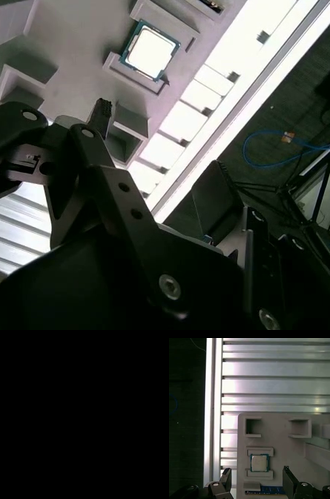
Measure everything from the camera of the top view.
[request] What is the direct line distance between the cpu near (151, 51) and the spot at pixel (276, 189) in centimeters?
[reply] roughly 120.8 centimeters
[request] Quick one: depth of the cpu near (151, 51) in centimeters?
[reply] roughly 23.6 centimeters
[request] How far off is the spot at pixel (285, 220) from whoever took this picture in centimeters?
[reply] roughly 158.5 centimeters
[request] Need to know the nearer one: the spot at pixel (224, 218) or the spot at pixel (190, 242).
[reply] the spot at pixel (190, 242)
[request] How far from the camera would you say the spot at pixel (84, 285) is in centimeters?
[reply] roughly 6.4 centimeters
